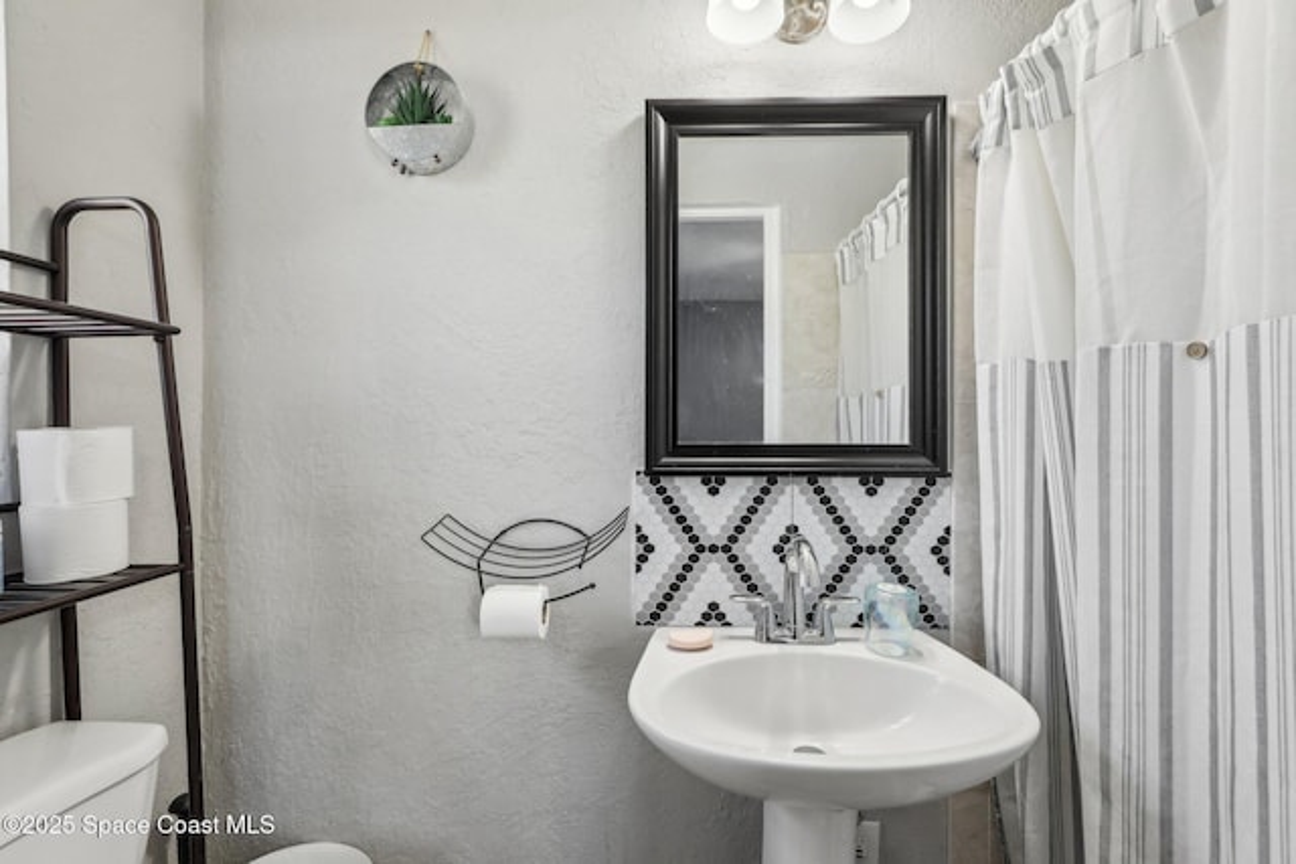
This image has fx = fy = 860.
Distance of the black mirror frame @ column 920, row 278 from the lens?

About 1.33 m.

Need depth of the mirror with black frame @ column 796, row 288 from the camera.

It's 1.33 m away.

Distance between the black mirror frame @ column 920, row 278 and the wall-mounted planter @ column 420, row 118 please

Somewhere around 0.81 m.

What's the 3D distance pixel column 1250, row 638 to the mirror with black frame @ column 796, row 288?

About 0.74 m, straight-line.

